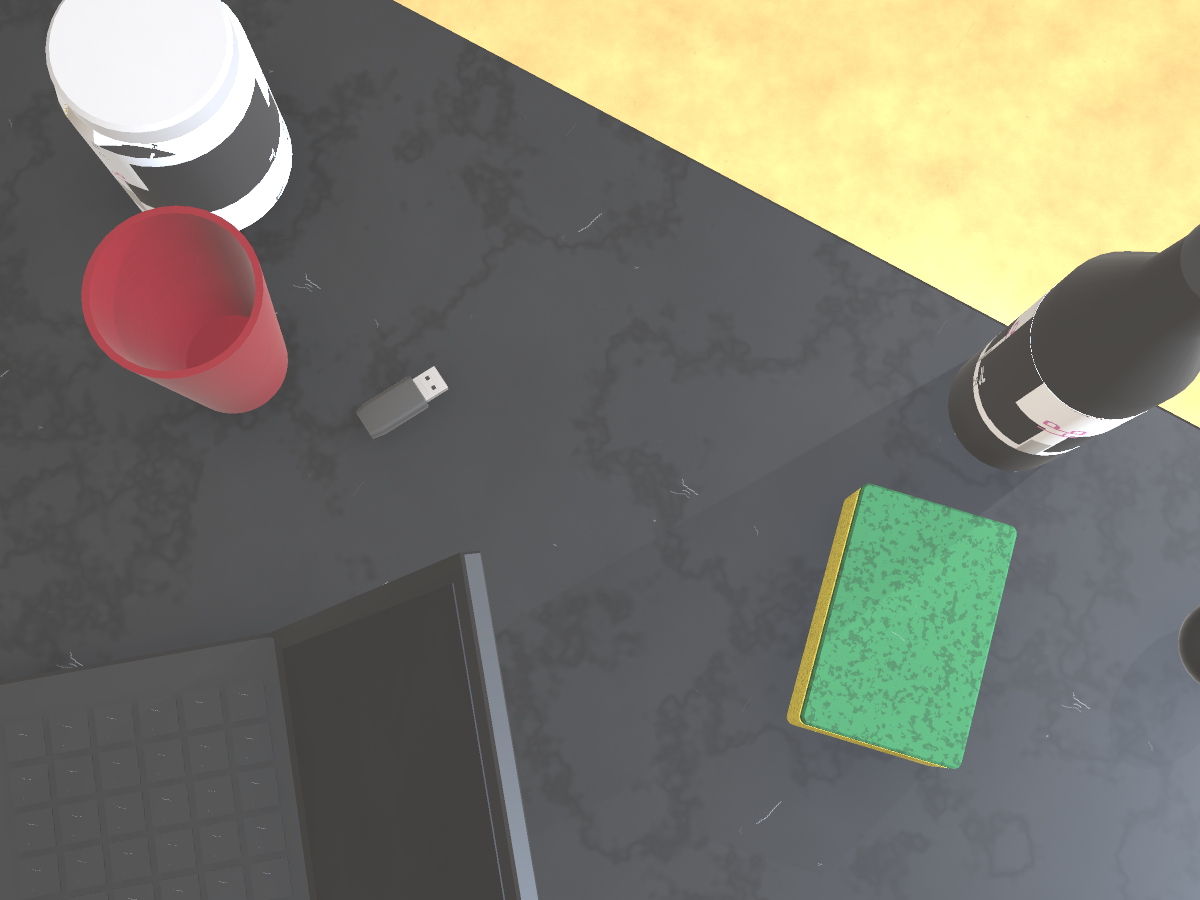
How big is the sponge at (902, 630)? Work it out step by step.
True size ≈ 10.8 cm
Edge pixels: (871, 748), (936, 504)
Size in pixels = sqrt((936 - 871)^2 + (748 - 504)^2) = 253 px
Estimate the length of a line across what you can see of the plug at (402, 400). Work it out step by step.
True size ≈ 4.1 cm
Edge pixels: (364, 425), (441, 377)
Size in pixels = sqrt((441 - 364)^2 + (425 - 377)^2) = 91 px
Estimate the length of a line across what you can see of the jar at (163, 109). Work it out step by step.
True size ≈ 7.5 cm
Edge pixels: (88, 143), (259, 67)
Size in pixels = sqrt((259 - 88)^2 + (143 - 67)^2) = 187 px
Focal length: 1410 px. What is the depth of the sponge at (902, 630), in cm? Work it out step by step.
Distance from the camera = focal length * true size / size in pixels = 1410 * 10.8 / 253 = 60.2 cm
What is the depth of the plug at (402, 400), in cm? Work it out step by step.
Distance from the camera = focal length * true size / size in pixels = 1410 * 4.1 / 91 = 63.5 cm
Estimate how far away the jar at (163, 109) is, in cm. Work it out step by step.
Distance from the camera = focal length * true size / size in pixels = 1410 * 7.5 / 187 = 56.6 cm
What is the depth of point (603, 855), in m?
0.62
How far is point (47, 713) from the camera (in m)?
0.61
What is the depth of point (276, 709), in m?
0.61
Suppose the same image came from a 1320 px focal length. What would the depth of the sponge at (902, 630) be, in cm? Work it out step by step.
Distance from the camera = focal length * true size / size in pixels = 1320 * 10.8 / 253 = 56.3 cm
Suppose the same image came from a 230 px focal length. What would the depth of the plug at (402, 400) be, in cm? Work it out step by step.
Distance from the camera = focal length * true size / size in pixels = 230 * 4.1 / 91 = 10.4 cm
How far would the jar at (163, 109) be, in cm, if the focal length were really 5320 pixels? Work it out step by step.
Distance from the camera = focal length * true size / size in pixels = 5320 * 7.5 / 187 = 213.4 cm
